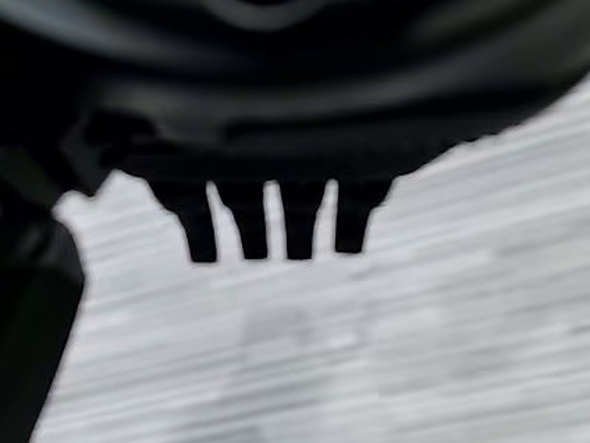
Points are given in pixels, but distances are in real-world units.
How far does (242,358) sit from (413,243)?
1.032 feet

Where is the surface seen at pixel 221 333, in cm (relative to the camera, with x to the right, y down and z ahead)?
(-11.6, 17.9, 64.9)

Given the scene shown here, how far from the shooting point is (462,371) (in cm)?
55.1

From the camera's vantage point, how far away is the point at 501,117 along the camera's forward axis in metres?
0.069

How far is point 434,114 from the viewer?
65 mm

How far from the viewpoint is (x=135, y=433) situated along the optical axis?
2.054 ft

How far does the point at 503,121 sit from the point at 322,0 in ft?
0.117

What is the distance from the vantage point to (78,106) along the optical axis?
6.0 cm

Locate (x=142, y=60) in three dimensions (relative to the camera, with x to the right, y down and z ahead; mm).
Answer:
(-19, -20, 56)

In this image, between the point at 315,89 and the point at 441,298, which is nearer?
the point at 315,89

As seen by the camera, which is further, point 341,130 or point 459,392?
point 459,392

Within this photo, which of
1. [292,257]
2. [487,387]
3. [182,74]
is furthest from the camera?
[487,387]

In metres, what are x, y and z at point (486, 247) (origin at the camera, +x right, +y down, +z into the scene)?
(0.273, 0.038, 0.604)

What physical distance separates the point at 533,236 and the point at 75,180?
24.96 inches

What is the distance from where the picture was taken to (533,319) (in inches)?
21.82

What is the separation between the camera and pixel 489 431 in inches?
20.52

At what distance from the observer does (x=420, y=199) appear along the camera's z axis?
0.650 m

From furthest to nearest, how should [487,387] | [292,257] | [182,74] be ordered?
[487,387] → [292,257] → [182,74]

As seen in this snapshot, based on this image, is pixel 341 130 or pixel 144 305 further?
pixel 144 305

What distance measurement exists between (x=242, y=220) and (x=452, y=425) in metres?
0.526

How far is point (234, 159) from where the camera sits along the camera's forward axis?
78 millimetres

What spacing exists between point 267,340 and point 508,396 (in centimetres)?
33.9

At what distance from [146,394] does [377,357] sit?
374mm
